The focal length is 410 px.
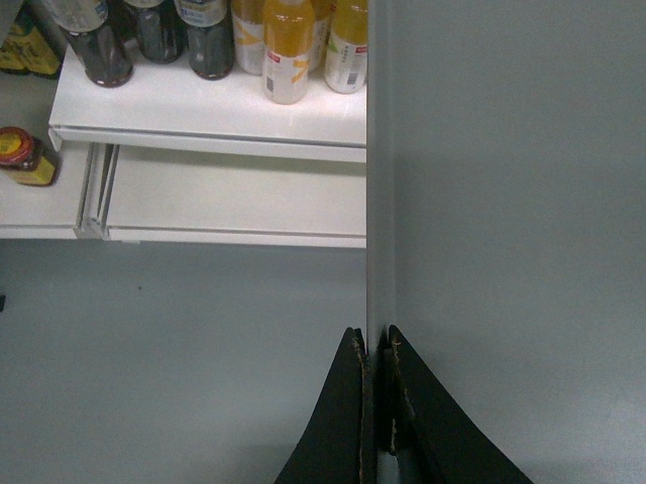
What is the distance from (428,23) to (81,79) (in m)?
0.592

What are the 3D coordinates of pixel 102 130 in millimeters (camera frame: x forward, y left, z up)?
(558, 315, 164)

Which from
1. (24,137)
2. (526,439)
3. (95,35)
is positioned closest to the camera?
(526,439)

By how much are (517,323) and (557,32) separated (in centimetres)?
10.3

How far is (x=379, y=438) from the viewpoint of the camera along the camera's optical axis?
8.4 centimetres

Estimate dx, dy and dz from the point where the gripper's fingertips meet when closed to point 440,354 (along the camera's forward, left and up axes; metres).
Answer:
(0.005, -0.019, -0.004)

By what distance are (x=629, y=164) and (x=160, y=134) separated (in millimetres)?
579

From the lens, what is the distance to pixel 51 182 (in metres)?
0.759

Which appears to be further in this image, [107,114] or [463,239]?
[107,114]

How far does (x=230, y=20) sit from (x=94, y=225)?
51.3cm

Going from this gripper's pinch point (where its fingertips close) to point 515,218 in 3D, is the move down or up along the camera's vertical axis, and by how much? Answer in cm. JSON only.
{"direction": "up", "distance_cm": 3.2}

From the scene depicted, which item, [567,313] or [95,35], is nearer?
[567,313]

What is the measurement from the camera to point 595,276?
0.380 ft

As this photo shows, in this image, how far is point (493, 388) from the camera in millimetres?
103

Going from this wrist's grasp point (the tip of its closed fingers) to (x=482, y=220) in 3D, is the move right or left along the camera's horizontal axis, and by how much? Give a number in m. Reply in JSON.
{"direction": "right", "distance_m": 0.034}

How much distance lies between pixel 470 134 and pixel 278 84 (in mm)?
488

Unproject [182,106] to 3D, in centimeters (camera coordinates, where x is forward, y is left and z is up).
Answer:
(59.1, 21.7, 20.8)

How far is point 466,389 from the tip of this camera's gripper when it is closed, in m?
0.028

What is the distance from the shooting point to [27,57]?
71.4 cm

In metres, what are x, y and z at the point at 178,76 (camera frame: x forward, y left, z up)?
(0.595, 0.225, 0.254)

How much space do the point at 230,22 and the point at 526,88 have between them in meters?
0.449

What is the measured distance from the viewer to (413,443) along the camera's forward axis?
7.3 cm

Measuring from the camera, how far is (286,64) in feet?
1.699

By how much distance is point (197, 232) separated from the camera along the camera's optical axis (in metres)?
0.820

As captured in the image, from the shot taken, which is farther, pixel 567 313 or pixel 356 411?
pixel 567 313

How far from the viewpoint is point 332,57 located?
1.758ft

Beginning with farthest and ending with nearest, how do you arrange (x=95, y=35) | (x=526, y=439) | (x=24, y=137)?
(x=24, y=137), (x=95, y=35), (x=526, y=439)
